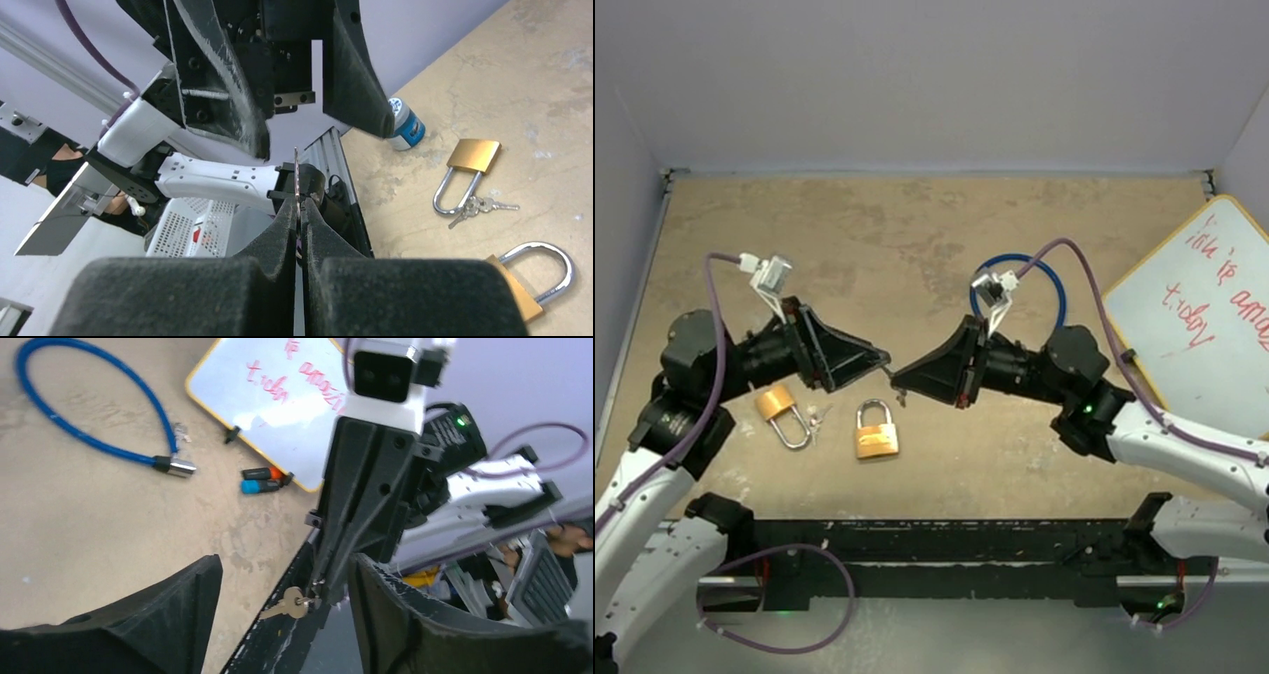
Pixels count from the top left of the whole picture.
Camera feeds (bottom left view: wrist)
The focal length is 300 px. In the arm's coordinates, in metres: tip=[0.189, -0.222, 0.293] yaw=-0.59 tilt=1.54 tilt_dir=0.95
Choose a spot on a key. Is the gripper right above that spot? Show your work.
Key: at (288, 605)
Where the gripper would land: (93, 660)
Offset right in the image ≈ 0.038 m
Offset up in the image ≈ -0.001 m
Image right, in the arm's axes = (cos(yaw), sin(yaw)) = (cos(-0.59), sin(-0.59)) = (0.831, -0.556)
Image up, in the arm's axes = (-sin(yaw), cos(yaw)) = (0.556, 0.831)
Move = offset right * image right + offset up * image up = 0.038 * (0.831, -0.556) + (-0.001) * (0.556, 0.831) = (0.031, -0.022) m
Target = tip + move = (0.189, -0.222) + (0.031, -0.022) = (0.220, -0.244) m
Distance to move = sqrt(0.031^2 + (-0.022)^2) = 0.038 m
Lined up (within 0.02 m)? 0.038 >= 0.02, so no
